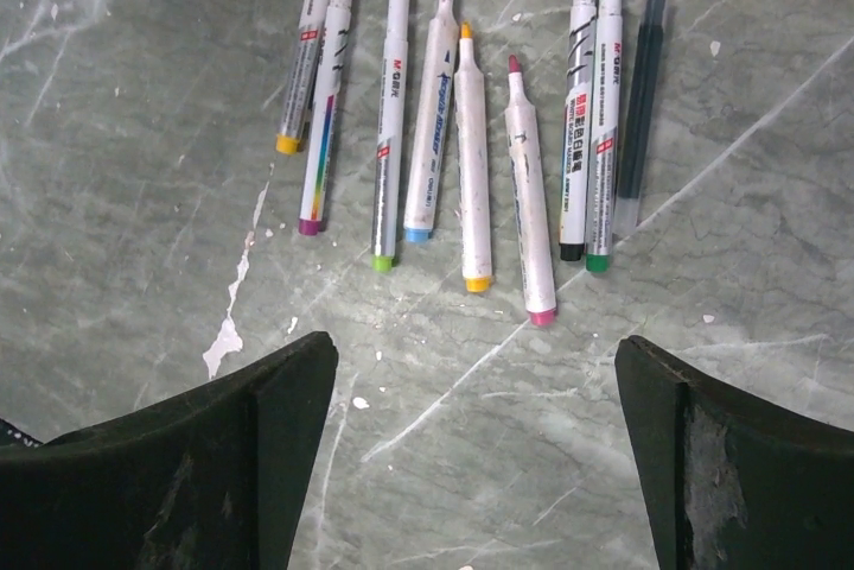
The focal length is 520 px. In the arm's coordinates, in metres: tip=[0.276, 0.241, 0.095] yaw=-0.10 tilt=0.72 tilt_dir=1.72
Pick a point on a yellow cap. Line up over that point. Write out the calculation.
Yellow cap: pixel (477, 284)
Spot straight below the gripper: (522, 294)
Offset right in the image ≈ -0.020 m
Offset up in the image ≈ 0.004 m
Image right, in the arm's axes = (cos(yaw), sin(yaw)) = (cos(-0.10), sin(-0.10)) = (0.995, -0.100)
Image up, in the arm's axes = (-sin(yaw), cos(yaw)) = (0.100, 0.995)
Move = offset right * image right + offset up * image up = -0.020 * (0.995, -0.100) + 0.004 * (0.100, 0.995) = (-0.019, 0.006) m
Target = tip + move = (0.276, 0.241) + (-0.019, 0.006) = (0.257, 0.247) m
Distance to move = sqrt((-0.019)^2 + 0.006^2) = 0.01992 m
Lined up before moving (within 0.02 m)? 0.01992 < 0.02, so yes
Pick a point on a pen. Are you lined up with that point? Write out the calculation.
Pen: pixel (393, 58)
Spot straight below the gripper: (522, 294)
Offset right in the image ≈ -0.055 m
Offset up in the image ≈ 0.099 m
Image right, in the arm's axes = (cos(yaw), sin(yaw)) = (cos(-0.10), sin(-0.10)) = (0.995, -0.100)
Image up, in the arm's axes = (-sin(yaw), cos(yaw)) = (0.100, 0.995)
Move = offset right * image right + offset up * image up = -0.055 * (0.995, -0.100) + 0.099 * (0.100, 0.995) = (-0.045, 0.104) m
Target = tip + move = (0.276, 0.241) + (-0.045, 0.104) = (0.231, 0.345) m
Distance to move = sqrt((-0.045)^2 + 0.104^2) = 0.113 m
Lined up (within 0.02 m)? 0.113 >= 0.02, so no
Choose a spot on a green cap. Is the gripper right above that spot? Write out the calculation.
Green cap: pixel (380, 260)
Spot straight below the gripper: (522, 294)
Offset right in the image ≈ -0.066 m
Offset up in the image ≈ 0.013 m
Image right, in the arm's axes = (cos(yaw), sin(yaw)) = (cos(-0.10), sin(-0.10)) = (0.995, -0.100)
Image up, in the arm's axes = (-sin(yaw), cos(yaw)) = (0.100, 0.995)
Move = offset right * image right + offset up * image up = -0.066 * (0.995, -0.100) + 0.013 * (0.100, 0.995) = (-0.064, 0.020) m
Target = tip + move = (0.276, 0.241) + (-0.064, 0.020) = (0.212, 0.261) m
Distance to move = sqrt((-0.064)^2 + 0.020^2) = 0.067 m
Lined up (within 0.02 m)? 0.067 >= 0.02, so no
